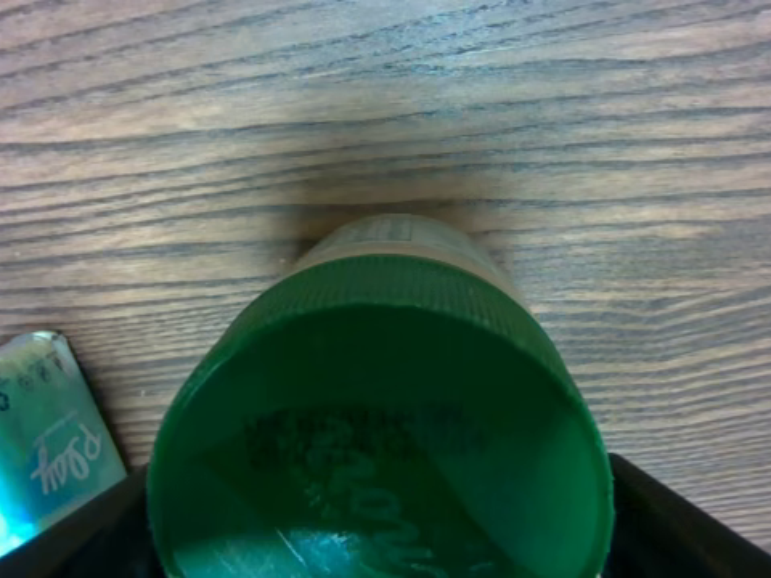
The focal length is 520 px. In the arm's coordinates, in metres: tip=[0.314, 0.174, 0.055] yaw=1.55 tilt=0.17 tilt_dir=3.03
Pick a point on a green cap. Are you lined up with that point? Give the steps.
Green cap: at (381, 448)
Spot straight below the gripper: (405, 477)
Gap right in the picture ≈ -0.004 m
Gap up in the picture ≈ 0.021 m
Picture right, in the arm's axes = (cos(yaw), sin(yaw)) = (cos(1.55), sin(1.55)) = (0.021, 1.000)
Picture up, in the arm's axes = (-sin(yaw), cos(yaw)) = (-1.000, 0.021)
Move = gap right × picture right + gap up × picture up = -0.004 × (0.021, 1.000) + 0.021 × (-1.000, 0.021) = (-0.021, -0.004) m
Goal = tip + move = (0.314, 0.174) + (-0.021, -0.004) = (0.293, 0.170) m
Distance to move = √((-0.021)² + (-0.004)²) = 0.021 m
Lined up (within 0.02 m)? 0.021 ≥ 0.02, so no
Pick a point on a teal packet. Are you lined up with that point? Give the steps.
Teal packet: at (10, 458)
Spot straight below the gripper: (405, 477)
Gap right in the picture ≈ -0.093 m
Gap up in the picture ≈ -0.012 m (measured in the arm's xy plane; from this camera angle, the point appears above the landing spot)
Picture right, in the arm's axes = (cos(yaw), sin(yaw)) = (cos(1.55), sin(1.55)) = (0.021, 1.000)
Picture up, in the arm's axes = (-sin(yaw), cos(yaw)) = (-1.000, 0.021)
Move = gap right × picture right + gap up × picture up = -0.093 × (0.021, 1.000) + (-0.012) × (-1.000, 0.021) = (0.010, -0.093) m
Goal = tip + move = (0.314, 0.174) + (0.010, -0.093) = (0.324, 0.081) m
Distance to move = √(0.010² + (-0.093)²) = 0.094 m
Lined up (within 0.02 m)? 0.094 ≥ 0.02, so no
